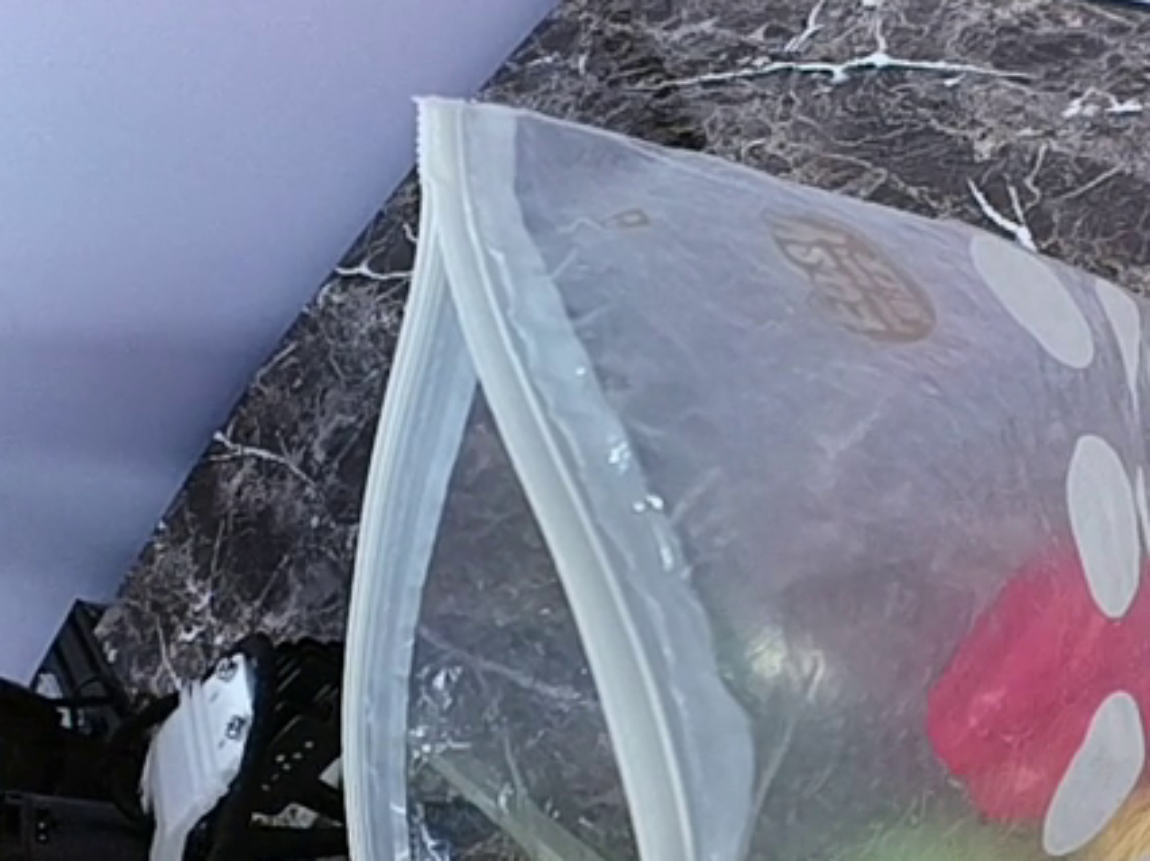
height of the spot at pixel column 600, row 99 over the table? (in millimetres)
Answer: Its height is 0 mm.
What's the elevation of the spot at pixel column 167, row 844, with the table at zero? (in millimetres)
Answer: Its height is 182 mm.
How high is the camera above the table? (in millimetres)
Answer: The camera is at 345 mm.
